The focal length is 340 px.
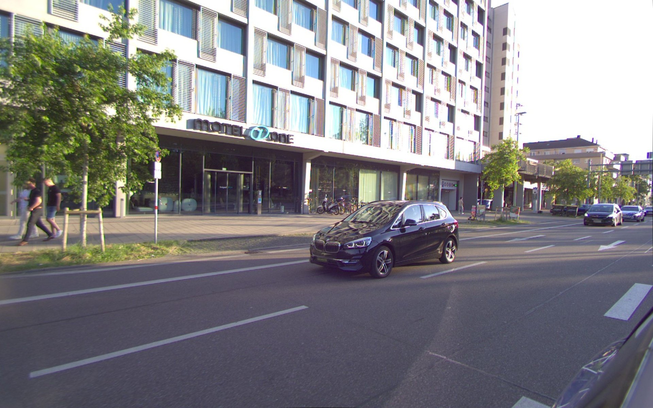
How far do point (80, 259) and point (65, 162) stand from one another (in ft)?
7.19

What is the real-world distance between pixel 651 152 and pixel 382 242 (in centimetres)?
5739

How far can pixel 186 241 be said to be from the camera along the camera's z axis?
10.8 m

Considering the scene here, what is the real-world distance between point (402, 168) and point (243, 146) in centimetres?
1612

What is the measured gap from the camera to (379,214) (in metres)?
8.92

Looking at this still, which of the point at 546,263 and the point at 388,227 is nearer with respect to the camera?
the point at 388,227

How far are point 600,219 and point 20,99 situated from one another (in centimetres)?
3172

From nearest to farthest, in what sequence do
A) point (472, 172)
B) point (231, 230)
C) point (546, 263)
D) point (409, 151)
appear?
point (546, 263) → point (231, 230) → point (409, 151) → point (472, 172)

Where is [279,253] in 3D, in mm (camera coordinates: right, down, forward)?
(-1256, 1482, 9806)

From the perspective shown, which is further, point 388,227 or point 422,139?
point 422,139

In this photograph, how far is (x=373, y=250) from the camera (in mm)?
6634

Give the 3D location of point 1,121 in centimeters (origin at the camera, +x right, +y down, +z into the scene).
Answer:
(-689, -163, 725)

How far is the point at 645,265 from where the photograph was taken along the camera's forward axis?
8.18 metres

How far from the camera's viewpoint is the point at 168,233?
12069 mm

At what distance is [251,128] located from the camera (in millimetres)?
18639

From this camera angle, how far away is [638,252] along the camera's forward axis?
10.2 m

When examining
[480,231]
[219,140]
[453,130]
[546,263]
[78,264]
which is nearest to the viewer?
[78,264]

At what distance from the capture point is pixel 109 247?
901 centimetres

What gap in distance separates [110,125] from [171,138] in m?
10.1

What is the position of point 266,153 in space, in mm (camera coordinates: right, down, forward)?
(-3638, -2939, 21997)

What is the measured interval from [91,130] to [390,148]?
21.6m

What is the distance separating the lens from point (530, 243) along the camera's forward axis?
1267 cm

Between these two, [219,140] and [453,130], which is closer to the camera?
[219,140]
